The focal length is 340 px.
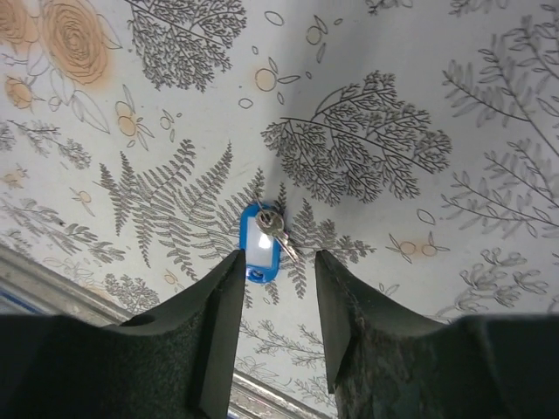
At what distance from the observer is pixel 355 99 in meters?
0.131

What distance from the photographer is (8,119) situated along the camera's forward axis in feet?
0.659

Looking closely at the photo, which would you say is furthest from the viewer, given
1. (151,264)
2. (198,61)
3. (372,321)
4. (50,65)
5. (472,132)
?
(151,264)

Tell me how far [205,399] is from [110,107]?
0.500ft

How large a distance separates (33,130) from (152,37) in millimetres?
107

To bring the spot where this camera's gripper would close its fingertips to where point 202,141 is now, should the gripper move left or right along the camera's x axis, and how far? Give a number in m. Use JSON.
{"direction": "left", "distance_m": 0.038}

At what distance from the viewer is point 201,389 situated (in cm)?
7.0

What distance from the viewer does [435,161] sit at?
132 millimetres

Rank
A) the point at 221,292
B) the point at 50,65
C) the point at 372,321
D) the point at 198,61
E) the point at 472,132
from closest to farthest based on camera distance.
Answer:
the point at 372,321, the point at 221,292, the point at 472,132, the point at 198,61, the point at 50,65

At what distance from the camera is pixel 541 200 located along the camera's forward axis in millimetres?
126

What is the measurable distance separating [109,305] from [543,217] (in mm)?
276

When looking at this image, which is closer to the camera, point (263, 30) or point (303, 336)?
point (263, 30)

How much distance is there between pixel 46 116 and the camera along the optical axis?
0.189 metres

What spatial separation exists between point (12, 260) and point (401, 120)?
1.037 feet

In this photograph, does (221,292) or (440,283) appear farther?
(440,283)

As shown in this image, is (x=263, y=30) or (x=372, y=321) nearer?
(x=372, y=321)

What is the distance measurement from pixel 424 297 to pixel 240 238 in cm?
9.6

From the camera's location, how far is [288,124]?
0.475 feet

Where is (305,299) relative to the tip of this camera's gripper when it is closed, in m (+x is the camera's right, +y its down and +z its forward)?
(0.013, 0.029, 0.040)

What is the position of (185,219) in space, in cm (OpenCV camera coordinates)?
(-5.4, 0.3, 19.1)

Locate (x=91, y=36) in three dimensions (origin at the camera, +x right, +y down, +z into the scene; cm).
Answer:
(-8.9, -8.2, 15.6)

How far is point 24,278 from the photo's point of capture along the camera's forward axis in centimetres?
28.7

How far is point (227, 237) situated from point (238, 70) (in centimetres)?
8.7

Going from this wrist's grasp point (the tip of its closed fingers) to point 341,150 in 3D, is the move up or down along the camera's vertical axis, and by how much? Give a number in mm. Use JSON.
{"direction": "up", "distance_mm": 45}

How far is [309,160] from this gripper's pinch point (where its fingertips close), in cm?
4.4

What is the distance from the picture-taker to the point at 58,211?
0.228m

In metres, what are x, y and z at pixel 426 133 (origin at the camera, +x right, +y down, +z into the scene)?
(0.054, -0.030, 0.128)
